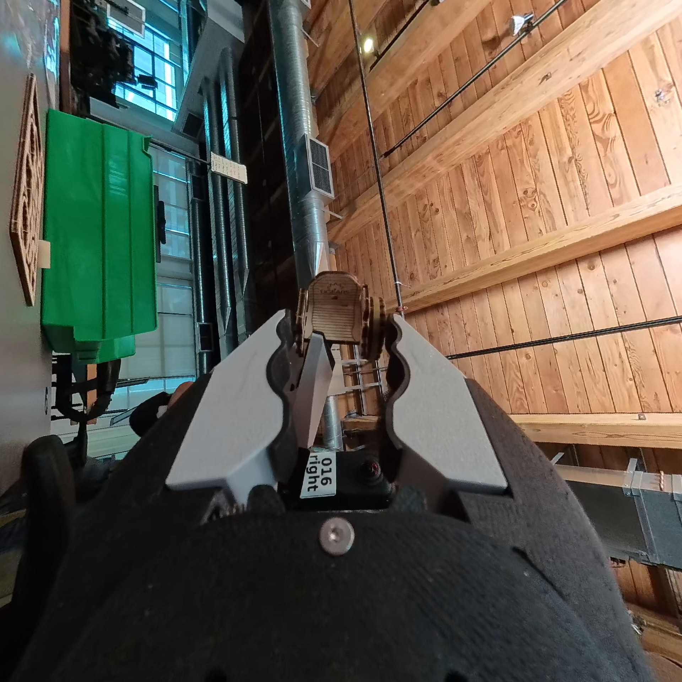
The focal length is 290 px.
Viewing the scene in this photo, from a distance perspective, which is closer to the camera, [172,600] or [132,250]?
[172,600]

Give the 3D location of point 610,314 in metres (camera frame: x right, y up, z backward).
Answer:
(1.860, 0.180, -1.976)

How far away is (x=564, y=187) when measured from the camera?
85.50 inches

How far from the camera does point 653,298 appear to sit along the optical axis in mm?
1824

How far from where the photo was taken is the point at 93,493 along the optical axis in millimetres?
1719

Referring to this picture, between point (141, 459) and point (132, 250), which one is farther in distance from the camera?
point (132, 250)

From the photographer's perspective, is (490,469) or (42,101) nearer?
(490,469)

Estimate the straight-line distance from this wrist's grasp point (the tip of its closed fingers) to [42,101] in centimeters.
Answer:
42.7

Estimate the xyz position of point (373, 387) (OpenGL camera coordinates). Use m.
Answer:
(0.407, -0.585, -3.584)

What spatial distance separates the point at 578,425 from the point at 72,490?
2374 mm

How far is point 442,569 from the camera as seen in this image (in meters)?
0.046

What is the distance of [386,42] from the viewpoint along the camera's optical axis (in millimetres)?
3457

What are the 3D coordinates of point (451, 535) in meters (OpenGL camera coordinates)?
(0.019, -0.034, -0.050)

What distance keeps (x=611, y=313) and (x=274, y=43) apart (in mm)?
4939

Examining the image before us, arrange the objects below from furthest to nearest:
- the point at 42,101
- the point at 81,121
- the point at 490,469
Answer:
the point at 81,121 → the point at 42,101 → the point at 490,469

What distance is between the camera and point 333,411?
3047 millimetres

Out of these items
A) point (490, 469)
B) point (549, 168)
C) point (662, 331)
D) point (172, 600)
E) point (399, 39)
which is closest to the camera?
point (172, 600)

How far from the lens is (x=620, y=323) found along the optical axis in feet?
6.361

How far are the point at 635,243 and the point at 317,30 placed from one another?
548.3cm

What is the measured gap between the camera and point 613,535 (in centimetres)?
136.7

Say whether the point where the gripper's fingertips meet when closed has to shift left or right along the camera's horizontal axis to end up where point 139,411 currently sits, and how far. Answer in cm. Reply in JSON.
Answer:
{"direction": "left", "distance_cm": 14.7}

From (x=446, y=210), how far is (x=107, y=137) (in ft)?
10.062

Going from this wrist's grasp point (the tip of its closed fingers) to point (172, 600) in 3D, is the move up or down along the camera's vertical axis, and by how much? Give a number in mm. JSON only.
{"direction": "down", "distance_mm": 53}

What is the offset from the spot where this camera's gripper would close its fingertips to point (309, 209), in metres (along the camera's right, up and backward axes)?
(-0.351, 1.477, -3.081)

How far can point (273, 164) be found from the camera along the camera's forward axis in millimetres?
4928

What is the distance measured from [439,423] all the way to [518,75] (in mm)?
3053

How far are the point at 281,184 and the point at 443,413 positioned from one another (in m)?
5.510
